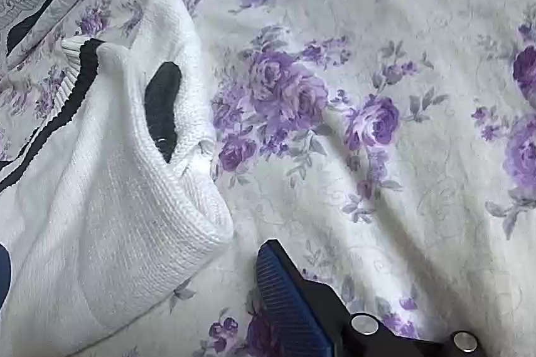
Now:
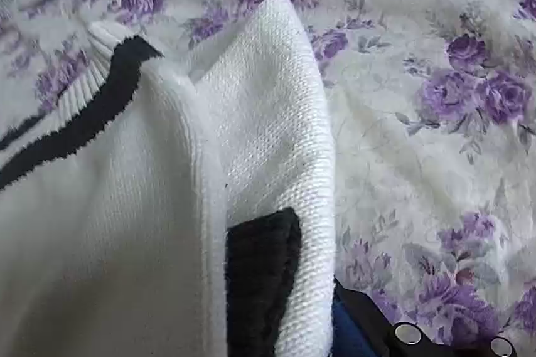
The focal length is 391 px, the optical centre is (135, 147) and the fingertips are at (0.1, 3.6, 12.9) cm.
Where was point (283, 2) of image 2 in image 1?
out of view
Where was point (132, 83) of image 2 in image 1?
[94, 63]
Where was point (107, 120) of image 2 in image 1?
[84, 92]
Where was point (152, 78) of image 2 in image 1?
[104, 53]
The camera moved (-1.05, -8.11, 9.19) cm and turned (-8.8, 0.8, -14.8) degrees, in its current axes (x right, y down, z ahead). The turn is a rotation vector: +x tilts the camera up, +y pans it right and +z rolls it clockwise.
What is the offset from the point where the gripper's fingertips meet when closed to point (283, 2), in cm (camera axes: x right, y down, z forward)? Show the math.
Match in image 1: out of view, so can't triangulate
Depth by eye ≈ 14.1 cm
Right of the camera ≈ 5.9 cm
Down from the camera ≈ -5.8 cm
From the fingertips = (right, down, depth) − fingertips = (5.9, -5.8, 14.1) − (0.1, 3.6, 12.9) = (5.8, -9.4, 1.2) cm
Between the fingers? no
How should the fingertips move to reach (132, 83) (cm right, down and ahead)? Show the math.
Match in image 1: (94, 63)
Lens distortion: small
With the camera's turn undone = (94, 63) rotated by (8.8, -0.8, 14.8) degrees = (118, -11)
Parallax in y = -11 − 83 = -94 px
Pixels from centre = -11 − 147 = -158 px
Depth = (focal length × move down − pixels from centre × move ahead) ÷ parallax = (391 × (-8.11) − (-158) × 9.19) ÷ (-94) = (-3171.01 − (-1452.02)) ÷ (-94) = -1718.99 ÷ (-94) = 18.3 cm
Right of the camera = (x − centre x) × depth ÷ focal length = (132 − 135) × 18.3 ÷ 391 = -0.1 cm
Down from the camera = (y − centre y) × depth ÷ focal length = (83 − 147) × 18.3 ÷ 391 = -3.0 cm
From the fingertips = (right, down, depth) − fingertips = (-0.1, -3.0, 18.3) − (0.1, 3.6, 12.9) = (-0.2, -6.6, 5.4) cm
Between the fingers? no
